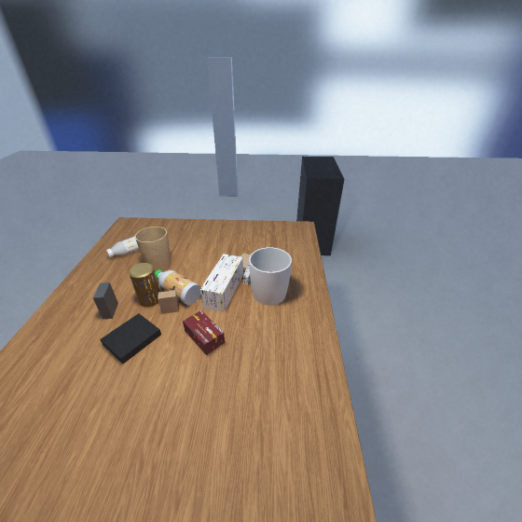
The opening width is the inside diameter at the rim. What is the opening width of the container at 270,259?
4.5in.
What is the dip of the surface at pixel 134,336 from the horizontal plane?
0°.
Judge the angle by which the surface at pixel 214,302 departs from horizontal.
90°.
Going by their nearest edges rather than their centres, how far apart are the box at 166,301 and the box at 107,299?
5.3in.
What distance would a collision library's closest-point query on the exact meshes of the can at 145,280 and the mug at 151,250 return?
3.6in.
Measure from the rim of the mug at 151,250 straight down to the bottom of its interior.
5.0in.
